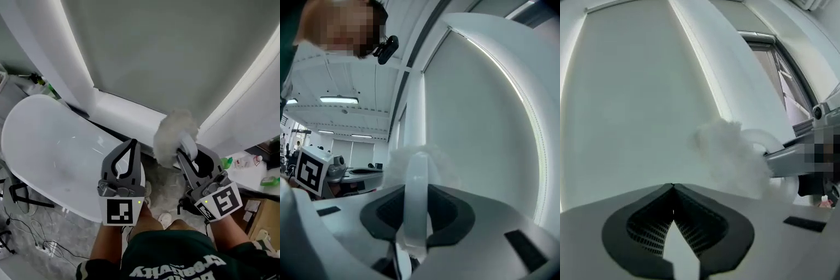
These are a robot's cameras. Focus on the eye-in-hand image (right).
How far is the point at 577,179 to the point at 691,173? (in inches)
17.8
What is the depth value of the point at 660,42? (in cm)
52.5
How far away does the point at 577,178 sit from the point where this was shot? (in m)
0.338
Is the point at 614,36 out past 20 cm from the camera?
Yes
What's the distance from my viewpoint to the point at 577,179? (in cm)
33.7
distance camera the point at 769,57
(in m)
0.927
